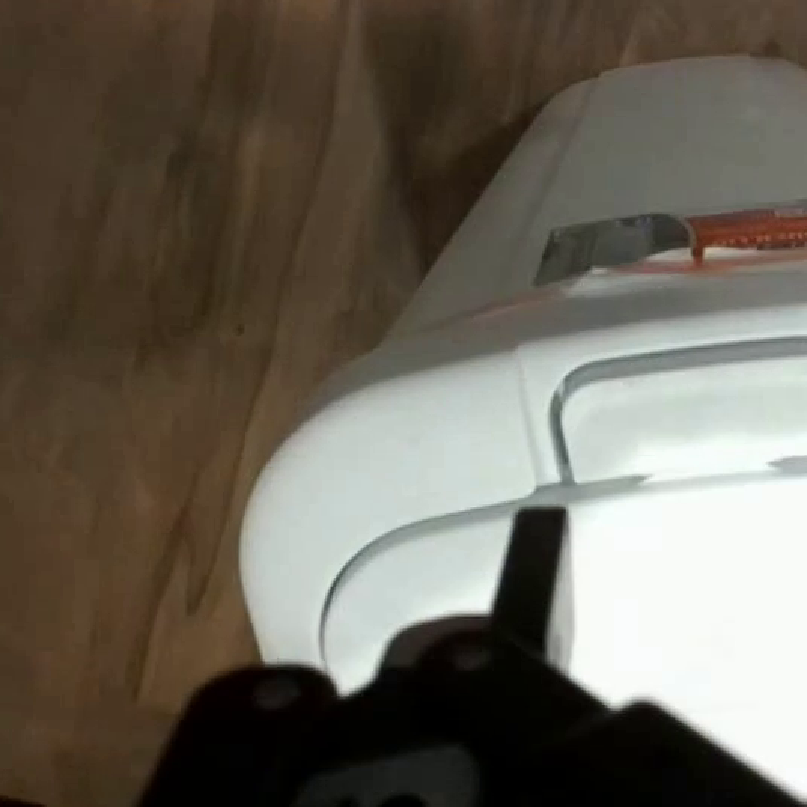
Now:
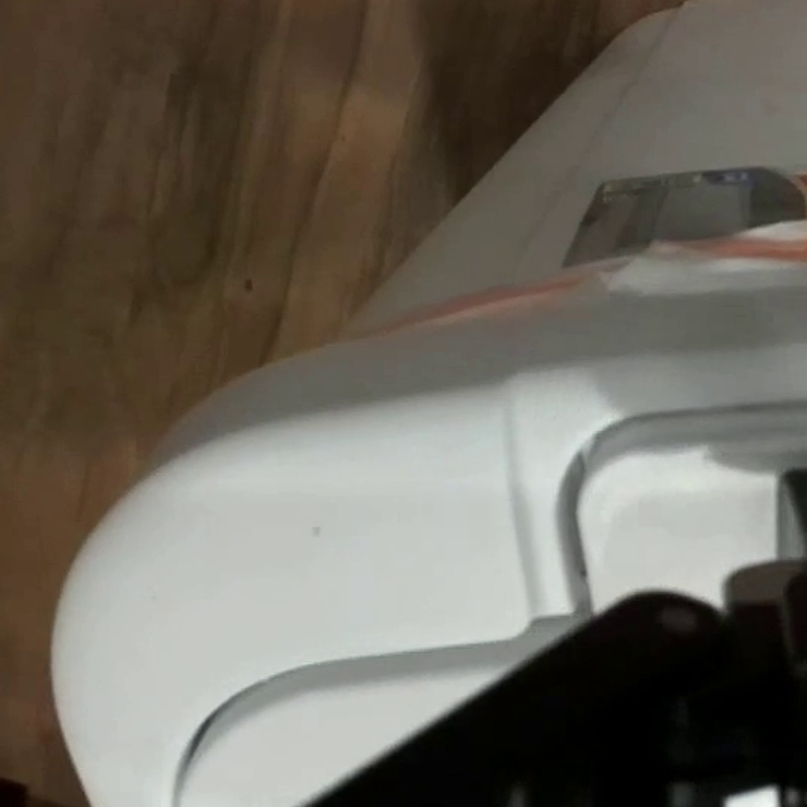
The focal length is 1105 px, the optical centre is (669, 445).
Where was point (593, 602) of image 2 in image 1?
[573, 475]
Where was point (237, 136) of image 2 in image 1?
[226, 203]
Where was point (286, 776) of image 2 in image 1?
[393, 601]
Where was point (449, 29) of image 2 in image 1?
[405, 105]
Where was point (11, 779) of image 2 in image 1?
[29, 800]
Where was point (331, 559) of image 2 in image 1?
[422, 458]
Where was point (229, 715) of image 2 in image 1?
[362, 558]
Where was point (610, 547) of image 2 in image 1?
[579, 441]
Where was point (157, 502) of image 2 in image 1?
[319, 433]
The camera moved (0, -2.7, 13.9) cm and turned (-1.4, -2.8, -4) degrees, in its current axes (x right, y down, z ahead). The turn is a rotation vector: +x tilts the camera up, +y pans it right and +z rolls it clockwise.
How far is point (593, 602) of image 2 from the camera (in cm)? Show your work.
Match in image 1: (573, 475)
Lens distortion: small
Corrected for the turn = (573, 475) rotated by (1.4, 2.8, 4) degrees = (626, 443)
Parallax in y = 443 - 602 = -159 px
Pixels from centre = 443 - 445 = -2 px
Depth = (focal length * move down - pixels from centre * move ahead) / parallax = (1105 * (-2.7) - (-2) * 13.9) / (-159) = (-2983.5 - (-27.8)) / (-159) = -2955.7 / (-159) = 18.6 cm
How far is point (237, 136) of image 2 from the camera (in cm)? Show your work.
Match in image 1: (226, 203)
Lens distortion: small
Corrected for the turn = (226, 203) rotated by (1.4, 2.8, 4) degrees = (304, 151)
Parallax in x = 304 - 237 = 67 px
Pixels from centre = 304 - 669 = -365 px
Depth = (focal length * move right - pixels from centre * move ahead) / parallax = (1105 * 0 - (-365) * 13.9) / 67 = (0 - (-5073.5)) / 67 = 5073.5 / 67 = 75.7 cm
